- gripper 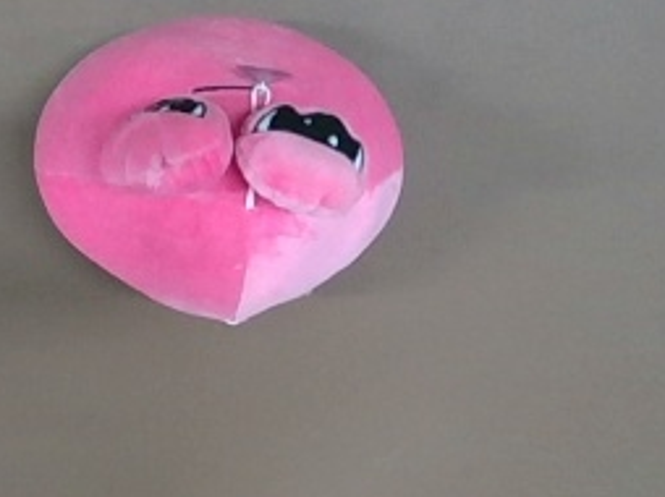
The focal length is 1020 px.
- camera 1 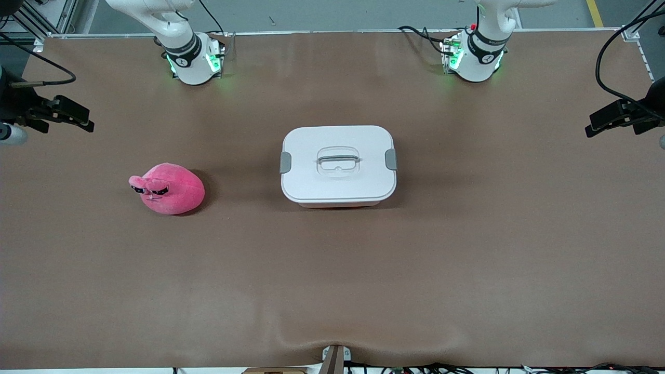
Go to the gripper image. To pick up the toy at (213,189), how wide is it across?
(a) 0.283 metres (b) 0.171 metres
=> b
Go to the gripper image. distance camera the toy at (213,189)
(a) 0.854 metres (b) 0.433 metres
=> b
